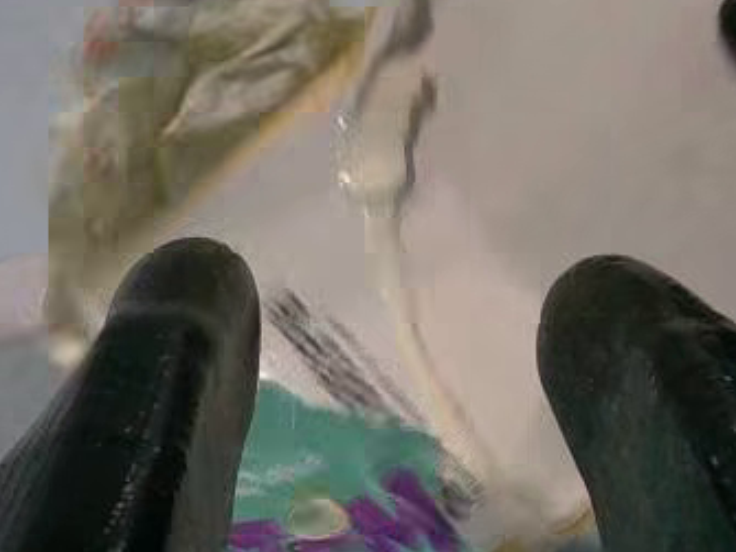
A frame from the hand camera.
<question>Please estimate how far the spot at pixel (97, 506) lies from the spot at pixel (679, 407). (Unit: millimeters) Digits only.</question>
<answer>45</answer>
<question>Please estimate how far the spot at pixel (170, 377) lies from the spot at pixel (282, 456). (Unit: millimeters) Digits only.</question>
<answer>126</answer>
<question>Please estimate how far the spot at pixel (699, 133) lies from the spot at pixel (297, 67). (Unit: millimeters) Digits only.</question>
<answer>96</answer>
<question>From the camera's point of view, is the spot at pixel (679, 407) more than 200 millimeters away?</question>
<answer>no</answer>
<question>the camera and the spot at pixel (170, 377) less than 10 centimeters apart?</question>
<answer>yes</answer>
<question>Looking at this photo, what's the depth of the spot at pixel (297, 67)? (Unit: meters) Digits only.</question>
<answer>0.220</answer>
